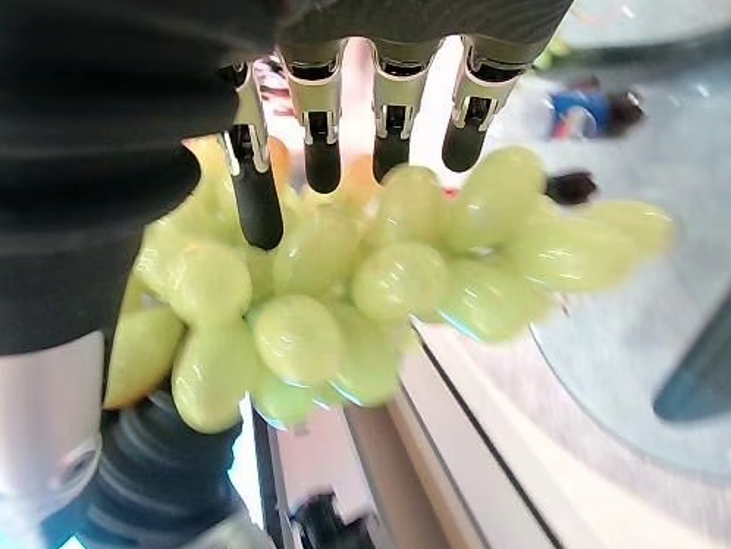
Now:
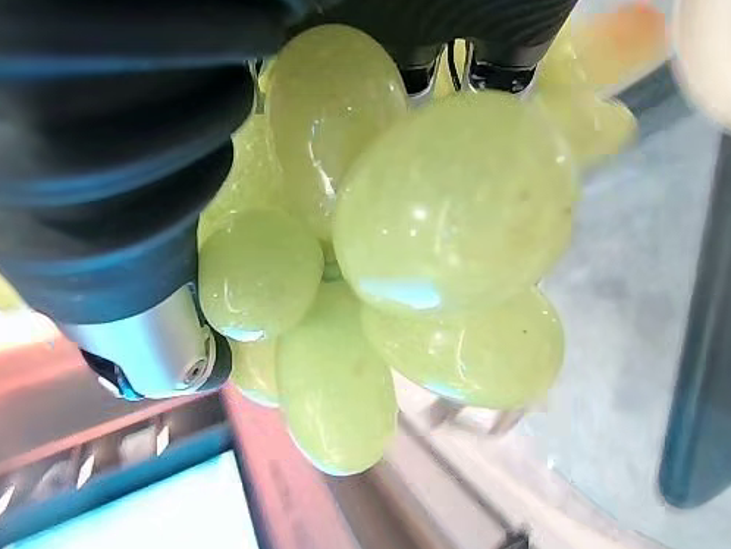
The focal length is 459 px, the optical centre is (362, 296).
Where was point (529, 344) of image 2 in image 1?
moved
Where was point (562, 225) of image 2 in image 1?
moved
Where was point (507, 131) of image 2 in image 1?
moved
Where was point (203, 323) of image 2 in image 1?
on the gripper
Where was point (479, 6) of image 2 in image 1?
on the gripper
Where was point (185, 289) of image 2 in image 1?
on the gripper
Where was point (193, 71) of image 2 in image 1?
on the gripper
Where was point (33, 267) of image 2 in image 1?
on the gripper
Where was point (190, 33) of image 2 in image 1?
on the gripper
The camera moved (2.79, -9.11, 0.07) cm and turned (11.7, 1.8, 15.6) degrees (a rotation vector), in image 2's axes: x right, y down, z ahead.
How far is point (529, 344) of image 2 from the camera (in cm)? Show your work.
Match in image 1: it moved, so can't triangulate
Depth by eye ≈ 9.1 cm
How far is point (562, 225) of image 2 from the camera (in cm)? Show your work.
Match in image 1: it moved, so can't triangulate
Depth by eye ≈ 7.7 cm
